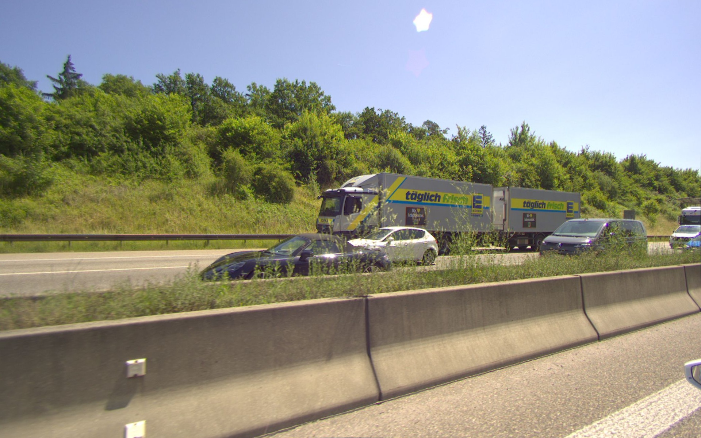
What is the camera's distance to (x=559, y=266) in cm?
558

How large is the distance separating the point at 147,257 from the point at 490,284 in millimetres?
12959

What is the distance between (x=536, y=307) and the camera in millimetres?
4441

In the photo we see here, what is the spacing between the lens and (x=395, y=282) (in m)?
3.72

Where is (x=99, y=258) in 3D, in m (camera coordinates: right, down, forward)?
(-9.03, 1.26, 12.82)

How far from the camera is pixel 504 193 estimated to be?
21.5 metres

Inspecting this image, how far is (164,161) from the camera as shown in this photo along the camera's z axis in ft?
86.3

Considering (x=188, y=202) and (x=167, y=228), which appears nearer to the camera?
(x=167, y=228)

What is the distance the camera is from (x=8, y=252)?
14055 mm

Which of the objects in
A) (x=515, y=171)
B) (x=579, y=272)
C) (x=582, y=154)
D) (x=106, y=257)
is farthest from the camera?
(x=582, y=154)

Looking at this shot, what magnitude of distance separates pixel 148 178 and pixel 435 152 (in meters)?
28.4

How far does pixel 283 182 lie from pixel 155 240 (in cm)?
1164

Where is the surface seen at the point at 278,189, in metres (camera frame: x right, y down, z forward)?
(-5.82, -2.40, 28.03)

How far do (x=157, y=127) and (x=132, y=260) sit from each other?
1753 cm

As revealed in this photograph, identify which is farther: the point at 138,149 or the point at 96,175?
the point at 138,149

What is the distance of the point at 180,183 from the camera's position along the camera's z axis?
25.7 m

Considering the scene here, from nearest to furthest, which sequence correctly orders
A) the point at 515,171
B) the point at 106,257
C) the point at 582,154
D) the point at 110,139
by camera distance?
the point at 106,257 → the point at 110,139 → the point at 515,171 → the point at 582,154

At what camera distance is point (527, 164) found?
52.8m

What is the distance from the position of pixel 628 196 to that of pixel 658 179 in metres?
17.4

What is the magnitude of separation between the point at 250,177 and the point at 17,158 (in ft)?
45.3

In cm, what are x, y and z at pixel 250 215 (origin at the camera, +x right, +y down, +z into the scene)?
(-702, -38, 2453)

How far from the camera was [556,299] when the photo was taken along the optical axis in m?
4.71

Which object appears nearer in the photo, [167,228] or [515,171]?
[167,228]
